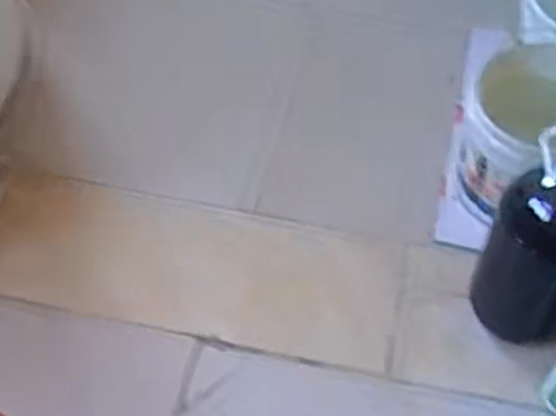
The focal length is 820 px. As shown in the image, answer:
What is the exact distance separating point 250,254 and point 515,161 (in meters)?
0.513

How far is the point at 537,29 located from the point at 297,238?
1.932ft

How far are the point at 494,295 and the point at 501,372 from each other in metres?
0.128

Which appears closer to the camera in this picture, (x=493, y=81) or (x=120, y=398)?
(x=120, y=398)

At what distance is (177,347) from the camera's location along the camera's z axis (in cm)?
143.1

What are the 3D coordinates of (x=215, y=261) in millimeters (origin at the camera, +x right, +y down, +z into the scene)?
(-116, 99, 1549)

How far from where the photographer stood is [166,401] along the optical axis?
1.381 m

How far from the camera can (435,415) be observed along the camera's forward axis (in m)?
1.305

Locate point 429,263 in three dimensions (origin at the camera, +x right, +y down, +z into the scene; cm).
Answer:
(28.2, 10.4, 152.1)

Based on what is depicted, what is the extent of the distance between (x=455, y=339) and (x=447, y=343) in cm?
1.7

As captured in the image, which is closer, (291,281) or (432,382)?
(432,382)

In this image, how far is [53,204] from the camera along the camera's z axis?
1599 millimetres

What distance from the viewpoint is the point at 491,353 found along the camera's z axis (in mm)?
1374

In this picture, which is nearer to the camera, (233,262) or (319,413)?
(319,413)

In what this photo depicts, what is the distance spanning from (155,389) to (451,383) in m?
0.494

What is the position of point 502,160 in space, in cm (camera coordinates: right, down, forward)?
(38.7, -8.2, 140.4)

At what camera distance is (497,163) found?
1.409 meters

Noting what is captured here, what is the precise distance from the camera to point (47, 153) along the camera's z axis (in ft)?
5.835

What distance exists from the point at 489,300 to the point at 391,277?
0.701 ft

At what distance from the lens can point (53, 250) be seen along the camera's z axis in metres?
1.552

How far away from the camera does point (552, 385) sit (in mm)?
1290
